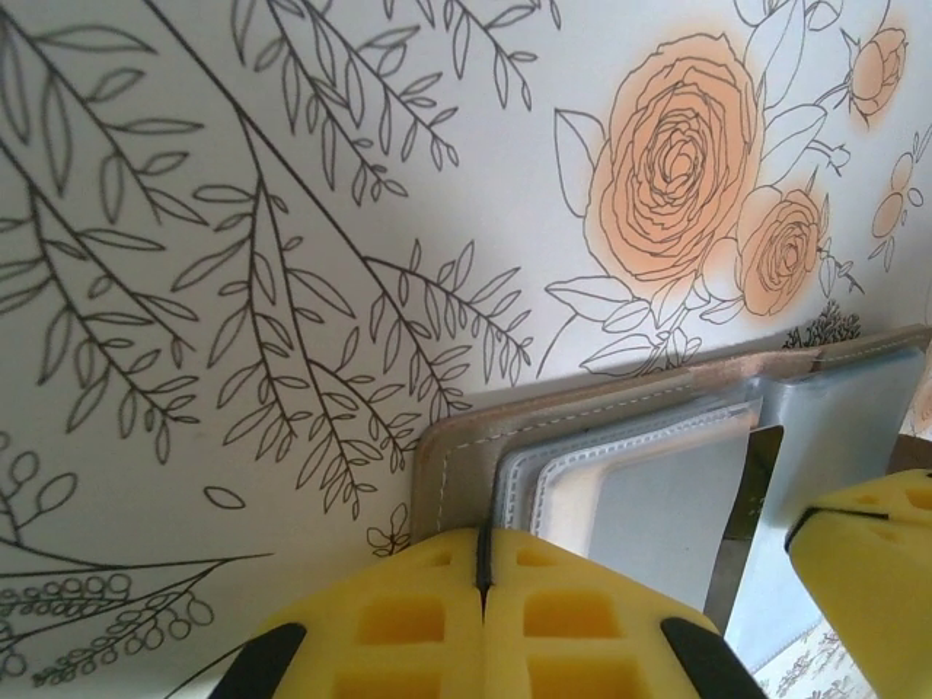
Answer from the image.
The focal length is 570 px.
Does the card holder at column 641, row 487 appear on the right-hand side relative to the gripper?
yes
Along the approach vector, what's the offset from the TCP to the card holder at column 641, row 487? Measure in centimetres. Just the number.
1.3
